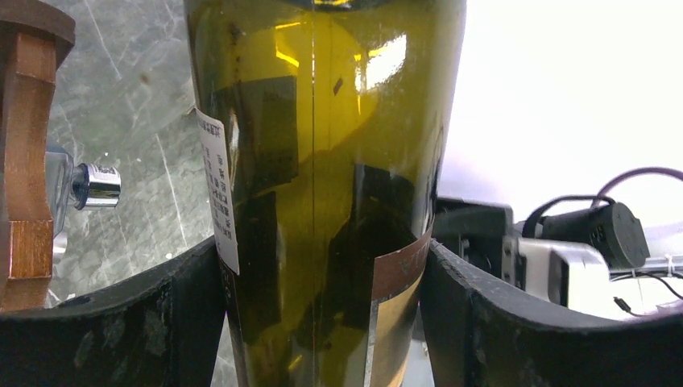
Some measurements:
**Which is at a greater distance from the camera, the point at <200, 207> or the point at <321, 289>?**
The point at <200, 207>.

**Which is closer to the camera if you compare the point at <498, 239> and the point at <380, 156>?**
The point at <380, 156>.

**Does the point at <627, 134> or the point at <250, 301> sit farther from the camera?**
The point at <627, 134>.

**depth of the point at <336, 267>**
88 millimetres.

